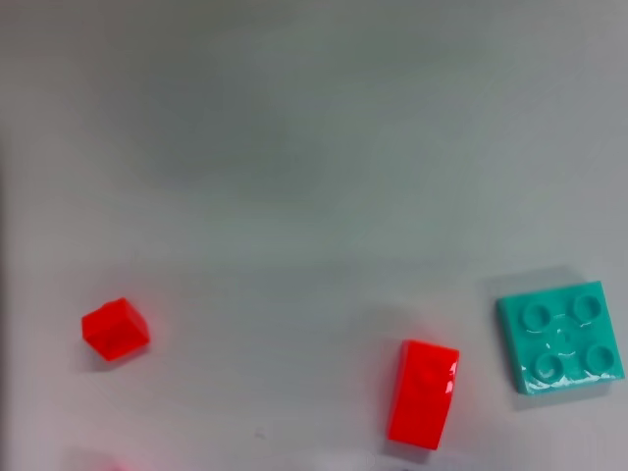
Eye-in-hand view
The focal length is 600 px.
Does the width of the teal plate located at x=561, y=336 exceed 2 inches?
no
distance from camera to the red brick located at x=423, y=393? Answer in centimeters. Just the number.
18.2
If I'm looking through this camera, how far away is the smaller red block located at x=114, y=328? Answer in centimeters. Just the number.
19.2
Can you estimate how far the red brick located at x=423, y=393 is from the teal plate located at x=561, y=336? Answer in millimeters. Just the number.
49
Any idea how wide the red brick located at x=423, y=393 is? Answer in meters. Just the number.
0.018
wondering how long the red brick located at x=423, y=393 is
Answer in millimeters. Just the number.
33
